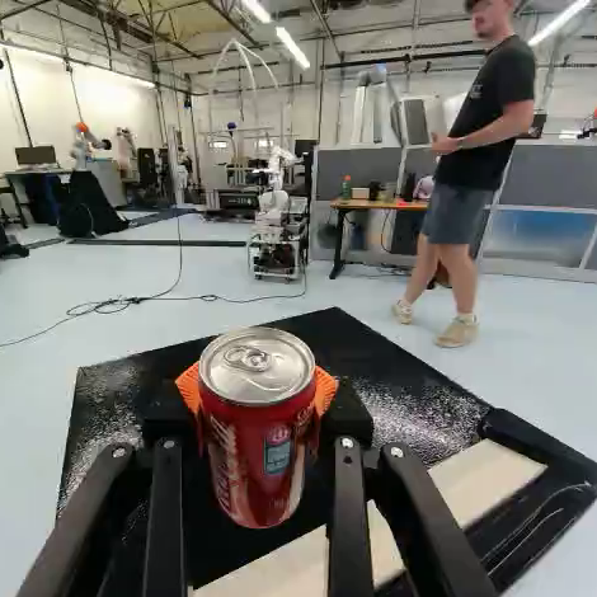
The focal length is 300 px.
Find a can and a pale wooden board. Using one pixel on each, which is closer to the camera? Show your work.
Can: pixel (255, 371), depth ≈ 14.0 cm
Pale wooden board: pixel (484, 475), depth ≈ 28.2 cm
Depths: 14.0 < 28.2
Closer to the camera: can
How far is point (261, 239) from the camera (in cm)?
310.5
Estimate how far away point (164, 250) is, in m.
4.154
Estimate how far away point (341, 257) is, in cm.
344.9
